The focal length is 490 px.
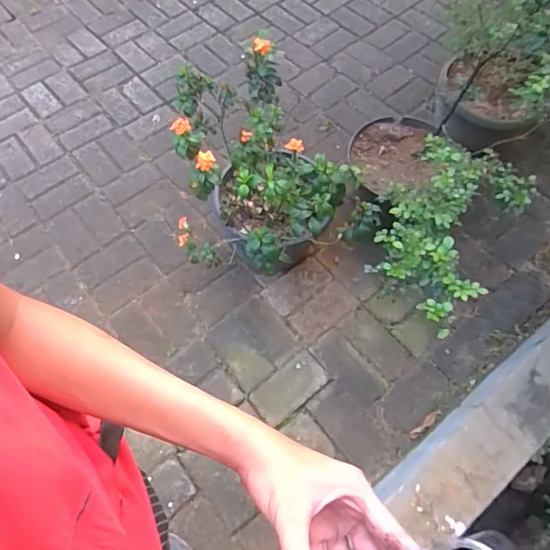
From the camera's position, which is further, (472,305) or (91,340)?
(472,305)

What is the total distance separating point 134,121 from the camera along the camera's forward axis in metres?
1.767

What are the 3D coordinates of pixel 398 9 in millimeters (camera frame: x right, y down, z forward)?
(548, -1192, 2098)

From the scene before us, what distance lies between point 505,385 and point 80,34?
2.057 meters

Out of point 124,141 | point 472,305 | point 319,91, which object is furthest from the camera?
point 319,91

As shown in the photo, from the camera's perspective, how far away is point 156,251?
60.95 inches

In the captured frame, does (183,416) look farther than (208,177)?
No

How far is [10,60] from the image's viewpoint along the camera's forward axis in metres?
1.856

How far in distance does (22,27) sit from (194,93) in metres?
1.441

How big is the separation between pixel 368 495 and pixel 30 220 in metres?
1.505

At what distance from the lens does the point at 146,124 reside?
176.8 cm

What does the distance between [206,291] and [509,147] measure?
123.3 cm

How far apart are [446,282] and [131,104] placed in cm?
143.7

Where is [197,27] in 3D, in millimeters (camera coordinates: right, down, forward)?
(-348, -1116, 2043)

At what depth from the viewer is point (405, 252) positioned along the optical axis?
3.110ft

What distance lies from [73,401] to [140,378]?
0.189ft

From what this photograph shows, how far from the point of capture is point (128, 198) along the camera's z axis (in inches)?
64.25

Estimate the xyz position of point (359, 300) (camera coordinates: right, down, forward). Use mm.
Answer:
(243, 67, 1485)

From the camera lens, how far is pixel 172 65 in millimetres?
1912

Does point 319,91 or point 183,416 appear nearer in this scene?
point 183,416

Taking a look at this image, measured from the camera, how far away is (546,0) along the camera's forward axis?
86.8 cm

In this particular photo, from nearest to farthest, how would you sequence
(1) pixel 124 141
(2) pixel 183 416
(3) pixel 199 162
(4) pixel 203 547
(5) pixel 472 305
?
(2) pixel 183 416, (3) pixel 199 162, (4) pixel 203 547, (5) pixel 472 305, (1) pixel 124 141

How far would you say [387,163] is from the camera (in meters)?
1.480
